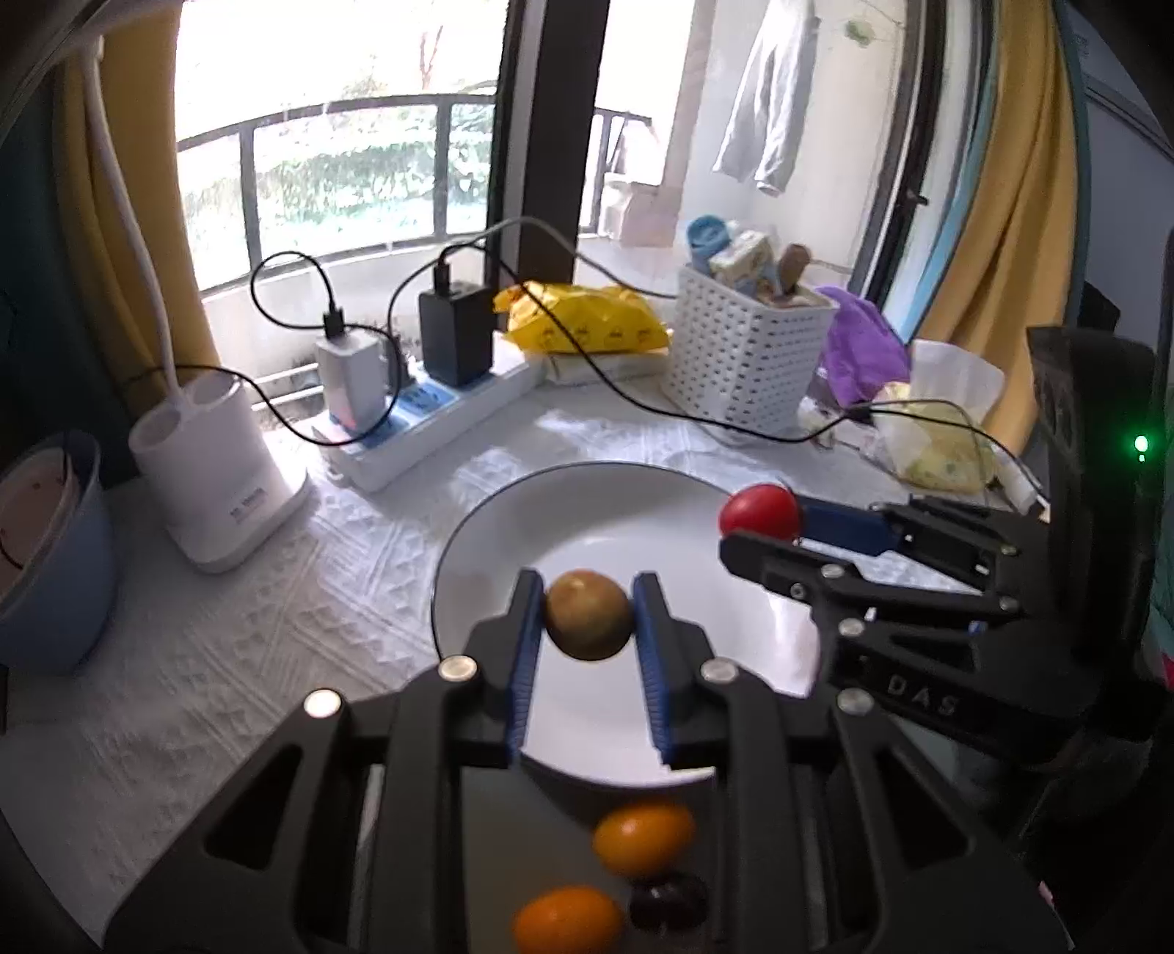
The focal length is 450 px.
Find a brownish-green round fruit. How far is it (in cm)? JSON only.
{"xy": [588, 615], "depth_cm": 10.5}
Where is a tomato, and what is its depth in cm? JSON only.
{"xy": [757, 511], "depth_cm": 16.2}
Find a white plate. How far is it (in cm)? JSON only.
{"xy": [587, 507], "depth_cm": 24.9}
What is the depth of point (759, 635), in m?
0.197
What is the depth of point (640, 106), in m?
1.571
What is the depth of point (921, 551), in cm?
14.2
